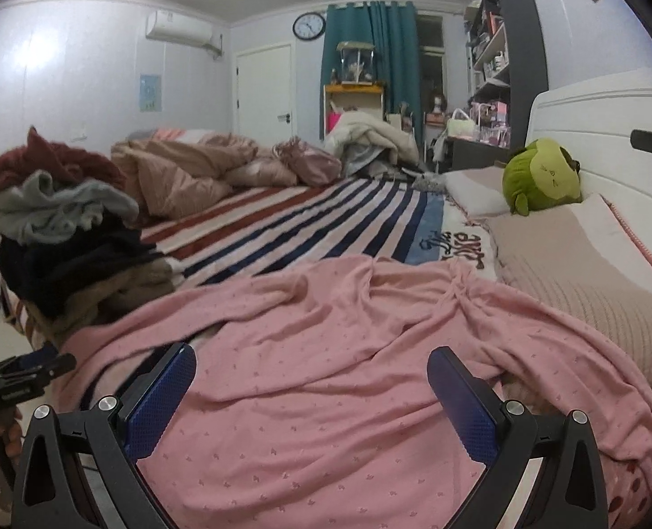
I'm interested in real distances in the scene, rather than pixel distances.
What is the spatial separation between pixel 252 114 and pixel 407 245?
340.4 centimetres

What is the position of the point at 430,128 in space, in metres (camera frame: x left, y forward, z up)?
(-1.152, 2.582, 1.476)

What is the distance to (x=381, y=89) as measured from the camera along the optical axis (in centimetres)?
238.5

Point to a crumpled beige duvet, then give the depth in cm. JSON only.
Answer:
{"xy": [209, 170], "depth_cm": 90.2}

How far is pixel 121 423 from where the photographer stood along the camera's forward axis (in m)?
0.05

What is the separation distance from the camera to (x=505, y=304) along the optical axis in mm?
287

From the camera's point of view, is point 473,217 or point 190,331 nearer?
point 190,331

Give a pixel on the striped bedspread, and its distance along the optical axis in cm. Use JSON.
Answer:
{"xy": [298, 223], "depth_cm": 74.3}

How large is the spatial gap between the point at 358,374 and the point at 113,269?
0.34 meters

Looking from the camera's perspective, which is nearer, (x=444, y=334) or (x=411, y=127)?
(x=444, y=334)

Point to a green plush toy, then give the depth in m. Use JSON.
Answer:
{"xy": [539, 175], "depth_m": 0.548}

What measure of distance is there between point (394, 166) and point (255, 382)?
193.5cm

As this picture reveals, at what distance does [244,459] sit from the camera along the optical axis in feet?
0.58

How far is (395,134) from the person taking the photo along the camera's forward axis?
5.782 feet

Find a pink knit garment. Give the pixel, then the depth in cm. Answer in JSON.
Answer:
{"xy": [339, 345], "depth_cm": 31.1}

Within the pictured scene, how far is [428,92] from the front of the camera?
7.980 ft

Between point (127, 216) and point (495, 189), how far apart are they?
3.458 feet

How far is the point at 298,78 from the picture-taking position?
109.56 inches

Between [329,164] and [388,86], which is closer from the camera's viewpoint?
[329,164]

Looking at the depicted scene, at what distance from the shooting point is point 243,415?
21.4 centimetres

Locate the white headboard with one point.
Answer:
[606,144]

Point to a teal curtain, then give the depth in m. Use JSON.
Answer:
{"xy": [396, 54], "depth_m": 2.221}

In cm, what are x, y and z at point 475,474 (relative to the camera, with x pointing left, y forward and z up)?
(-12.8, 15.2, -17.3)
